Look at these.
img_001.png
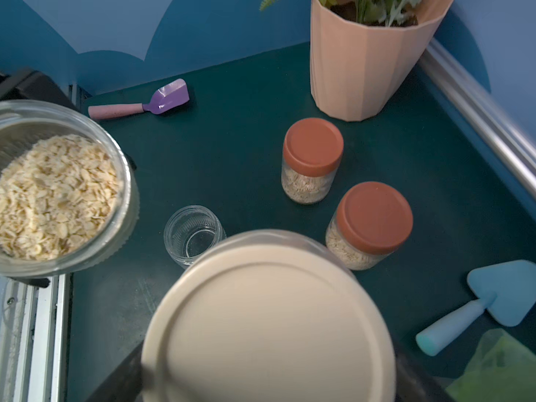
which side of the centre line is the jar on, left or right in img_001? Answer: right
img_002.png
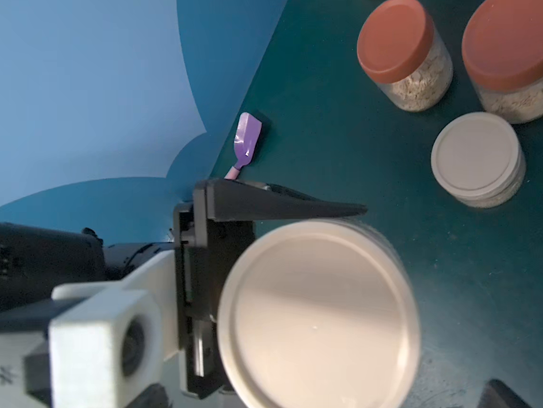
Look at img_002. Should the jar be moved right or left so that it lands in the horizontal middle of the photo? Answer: left
